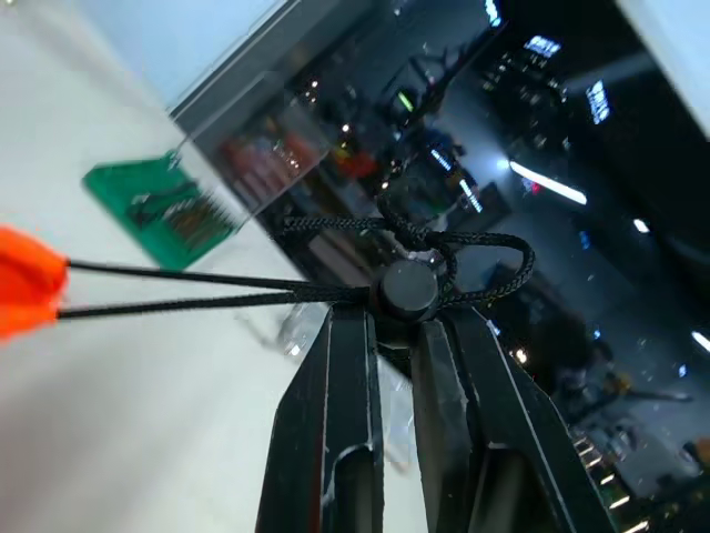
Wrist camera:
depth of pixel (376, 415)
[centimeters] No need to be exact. around 6 cm
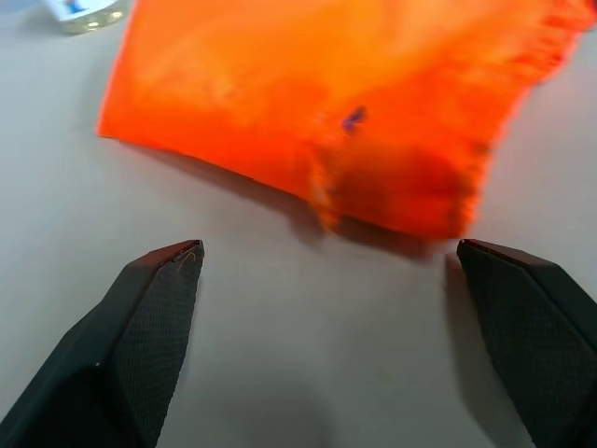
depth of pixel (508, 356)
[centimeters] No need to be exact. around 7 cm
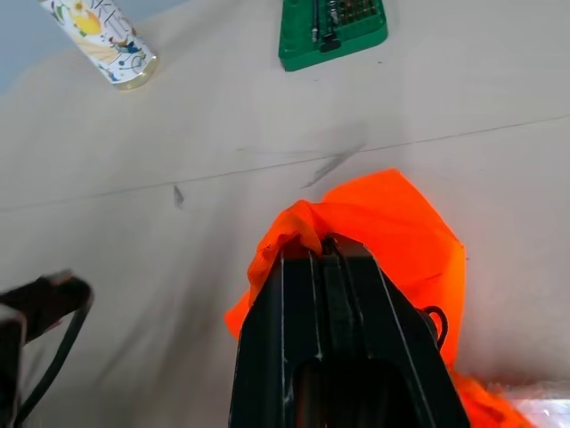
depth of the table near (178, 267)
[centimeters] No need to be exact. around 26 cm
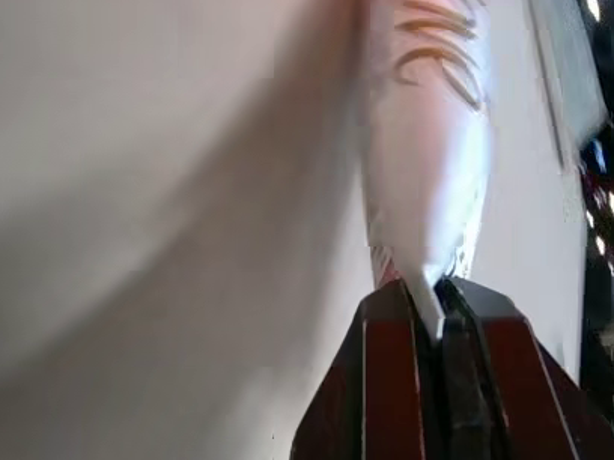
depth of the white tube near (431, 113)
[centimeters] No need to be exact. around 9 cm
